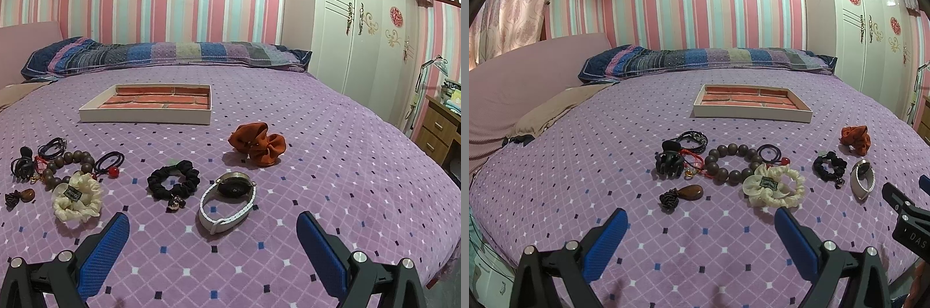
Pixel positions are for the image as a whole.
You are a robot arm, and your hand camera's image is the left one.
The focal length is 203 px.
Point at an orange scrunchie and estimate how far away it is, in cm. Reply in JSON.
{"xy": [258, 144], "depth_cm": 28.9}
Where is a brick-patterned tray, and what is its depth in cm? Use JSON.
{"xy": [145, 119], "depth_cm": 43.3}
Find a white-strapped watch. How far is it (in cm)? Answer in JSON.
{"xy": [229, 203], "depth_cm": 24.6}
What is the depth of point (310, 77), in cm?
115.8
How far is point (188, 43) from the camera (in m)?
1.221
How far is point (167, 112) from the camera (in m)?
0.426
